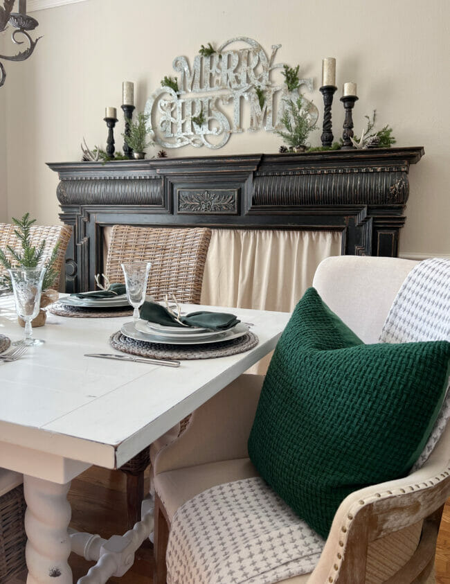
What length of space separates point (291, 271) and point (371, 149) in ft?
2.70

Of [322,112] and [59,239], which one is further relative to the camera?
[322,112]

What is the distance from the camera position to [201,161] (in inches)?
113

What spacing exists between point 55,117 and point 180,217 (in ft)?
5.03

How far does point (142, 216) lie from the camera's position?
10.4 feet

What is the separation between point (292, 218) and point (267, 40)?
3.92 ft

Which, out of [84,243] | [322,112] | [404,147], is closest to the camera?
[404,147]

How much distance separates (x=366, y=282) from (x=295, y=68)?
2132 millimetres

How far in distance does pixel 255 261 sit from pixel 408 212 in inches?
37.1

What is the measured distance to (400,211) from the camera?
2.51 m

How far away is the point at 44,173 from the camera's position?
3.80 m

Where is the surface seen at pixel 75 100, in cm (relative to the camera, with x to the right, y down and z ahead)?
(-115, -147, 363)

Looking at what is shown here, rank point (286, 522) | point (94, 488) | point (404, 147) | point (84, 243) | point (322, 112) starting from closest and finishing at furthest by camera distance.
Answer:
point (286, 522), point (94, 488), point (404, 147), point (322, 112), point (84, 243)

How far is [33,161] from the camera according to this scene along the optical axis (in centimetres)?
383

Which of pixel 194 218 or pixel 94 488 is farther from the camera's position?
pixel 194 218

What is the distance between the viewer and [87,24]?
356 cm

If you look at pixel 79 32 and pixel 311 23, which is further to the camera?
pixel 79 32

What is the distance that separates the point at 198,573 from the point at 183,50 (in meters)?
3.25

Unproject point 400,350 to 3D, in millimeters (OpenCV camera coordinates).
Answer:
(281, 94, 758)

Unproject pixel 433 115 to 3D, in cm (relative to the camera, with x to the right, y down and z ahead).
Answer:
(117, -99, 264)

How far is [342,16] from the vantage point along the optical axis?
2.81 metres

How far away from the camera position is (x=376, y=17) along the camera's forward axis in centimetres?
273

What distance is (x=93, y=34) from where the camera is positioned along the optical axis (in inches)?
139
